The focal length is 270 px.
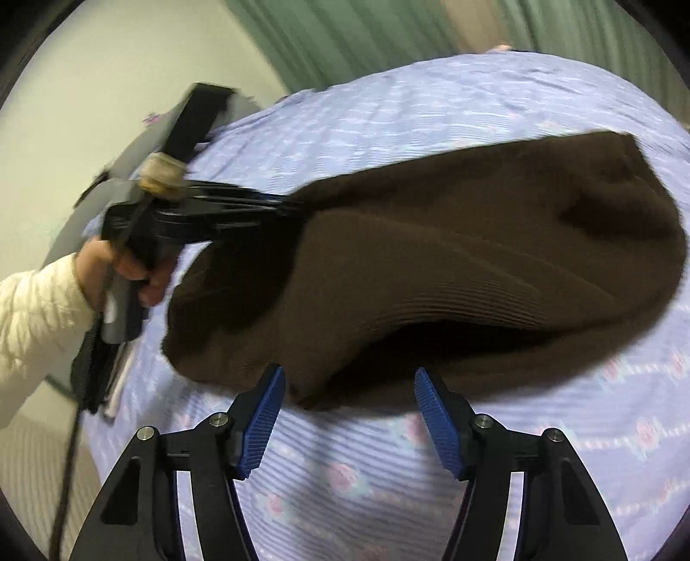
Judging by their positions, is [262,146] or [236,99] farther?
[236,99]

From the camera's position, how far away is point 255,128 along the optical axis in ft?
2.761

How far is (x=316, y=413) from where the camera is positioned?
173 mm

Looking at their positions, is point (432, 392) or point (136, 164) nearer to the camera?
point (432, 392)

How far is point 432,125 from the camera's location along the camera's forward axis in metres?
0.306

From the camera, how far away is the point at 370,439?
14.9 cm

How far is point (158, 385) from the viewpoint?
0.292 metres

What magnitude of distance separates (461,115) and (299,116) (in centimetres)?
60.2

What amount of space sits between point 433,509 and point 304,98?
145.3cm

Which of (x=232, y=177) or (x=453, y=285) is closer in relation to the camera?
(x=453, y=285)

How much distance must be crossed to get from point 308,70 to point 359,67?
0.384 metres

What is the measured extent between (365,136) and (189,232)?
0.321 m

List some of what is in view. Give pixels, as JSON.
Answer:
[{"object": "pants", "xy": [453, 258]}, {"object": "floor", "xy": [39, 457]}]

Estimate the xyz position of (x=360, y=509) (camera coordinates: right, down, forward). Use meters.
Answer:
(0.007, 0.131, 0.125)

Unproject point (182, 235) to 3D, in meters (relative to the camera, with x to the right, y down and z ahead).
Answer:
(-0.107, -0.039, 0.145)

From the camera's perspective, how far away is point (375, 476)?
134 mm

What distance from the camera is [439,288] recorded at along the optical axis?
10.6 centimetres

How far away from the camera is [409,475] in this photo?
0.126 meters
